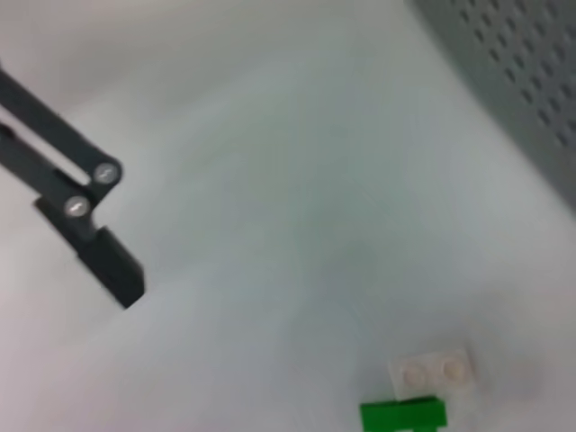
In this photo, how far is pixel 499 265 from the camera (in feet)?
0.768

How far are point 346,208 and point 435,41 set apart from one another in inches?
3.36

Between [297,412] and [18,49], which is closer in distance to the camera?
[297,412]

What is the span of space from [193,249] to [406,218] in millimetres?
96

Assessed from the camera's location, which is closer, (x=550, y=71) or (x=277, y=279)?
(x=550, y=71)

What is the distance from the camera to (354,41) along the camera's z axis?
0.872 feet

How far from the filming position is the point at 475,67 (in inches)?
8.98

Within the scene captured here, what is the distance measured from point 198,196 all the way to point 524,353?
0.508ft

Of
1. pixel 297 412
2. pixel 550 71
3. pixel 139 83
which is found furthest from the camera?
pixel 139 83

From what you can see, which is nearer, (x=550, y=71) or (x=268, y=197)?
(x=550, y=71)

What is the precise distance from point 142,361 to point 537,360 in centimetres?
16.4

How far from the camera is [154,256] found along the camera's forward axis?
24.6 centimetres

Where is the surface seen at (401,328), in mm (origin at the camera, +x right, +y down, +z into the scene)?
(46, 46, 230)

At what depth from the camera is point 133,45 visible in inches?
10.78

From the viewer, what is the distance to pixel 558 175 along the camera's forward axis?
0.714 feet

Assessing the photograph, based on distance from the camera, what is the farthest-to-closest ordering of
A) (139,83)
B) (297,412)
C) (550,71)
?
1. (139,83)
2. (297,412)
3. (550,71)

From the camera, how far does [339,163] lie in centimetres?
25.1

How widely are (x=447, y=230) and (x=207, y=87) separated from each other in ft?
0.432

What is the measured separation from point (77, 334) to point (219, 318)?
0.062 meters

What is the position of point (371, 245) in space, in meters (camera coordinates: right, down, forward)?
(0.034, 0.011, 0.240)

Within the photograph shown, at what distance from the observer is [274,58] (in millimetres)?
267

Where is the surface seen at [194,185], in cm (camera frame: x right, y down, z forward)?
(-4.6, -1.6, 25.3)

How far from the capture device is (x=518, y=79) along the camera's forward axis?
20.5 centimetres
